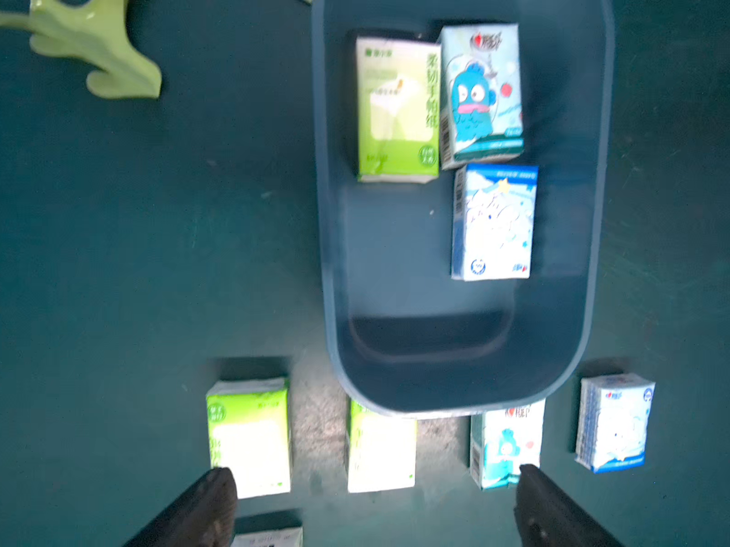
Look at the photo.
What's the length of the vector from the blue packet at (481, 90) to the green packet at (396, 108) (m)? 0.056 meters
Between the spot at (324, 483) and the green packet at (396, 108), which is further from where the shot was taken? the spot at (324, 483)
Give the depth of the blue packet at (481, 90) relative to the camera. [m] 0.194 meters
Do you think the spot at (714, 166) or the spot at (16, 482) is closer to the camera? the spot at (16, 482)
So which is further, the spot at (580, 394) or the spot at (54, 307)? the spot at (580, 394)
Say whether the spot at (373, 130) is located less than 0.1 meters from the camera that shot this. no
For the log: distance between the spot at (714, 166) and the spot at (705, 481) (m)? 0.294 meters
